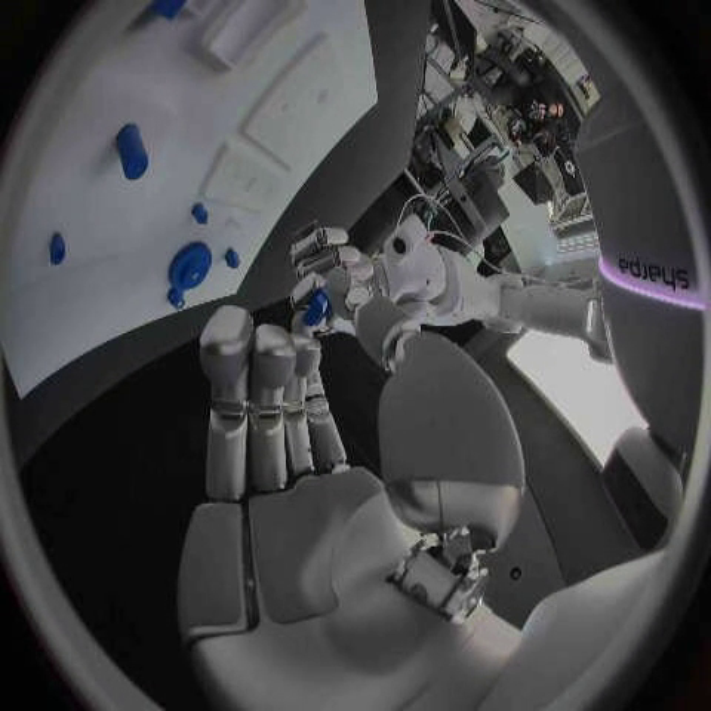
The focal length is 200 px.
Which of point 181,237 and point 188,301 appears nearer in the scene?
point 181,237

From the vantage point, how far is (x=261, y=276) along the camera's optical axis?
432mm

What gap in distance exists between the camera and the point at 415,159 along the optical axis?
3.605ft

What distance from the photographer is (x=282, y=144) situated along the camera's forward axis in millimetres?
173

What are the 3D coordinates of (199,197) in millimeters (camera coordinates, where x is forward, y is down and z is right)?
(144, -128, -153)

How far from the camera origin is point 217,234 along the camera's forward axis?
8.14 inches

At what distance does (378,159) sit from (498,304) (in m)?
0.384

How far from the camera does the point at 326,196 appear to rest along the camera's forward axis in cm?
37.4

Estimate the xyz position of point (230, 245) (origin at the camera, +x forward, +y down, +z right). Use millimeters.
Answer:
(247, -129, -176)

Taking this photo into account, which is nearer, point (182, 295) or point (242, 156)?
point (242, 156)

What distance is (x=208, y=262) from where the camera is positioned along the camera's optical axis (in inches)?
8.26

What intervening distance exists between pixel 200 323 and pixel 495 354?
10.086 feet

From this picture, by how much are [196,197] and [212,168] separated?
30 mm

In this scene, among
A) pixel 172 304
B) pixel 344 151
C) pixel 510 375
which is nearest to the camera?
pixel 172 304

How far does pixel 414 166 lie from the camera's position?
1085 millimetres

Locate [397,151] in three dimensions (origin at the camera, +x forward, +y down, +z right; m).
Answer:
(0.412, -0.427, 0.126)

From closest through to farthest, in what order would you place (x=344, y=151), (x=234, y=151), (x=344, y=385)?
(x=234, y=151), (x=344, y=151), (x=344, y=385)

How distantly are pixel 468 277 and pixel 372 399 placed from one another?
149.0 centimetres

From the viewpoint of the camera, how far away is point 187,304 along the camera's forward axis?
249mm

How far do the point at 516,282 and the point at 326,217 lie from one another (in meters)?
0.469

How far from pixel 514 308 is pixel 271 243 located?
51.9 centimetres

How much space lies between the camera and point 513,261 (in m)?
2.440

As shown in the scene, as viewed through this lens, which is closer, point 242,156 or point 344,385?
point 242,156
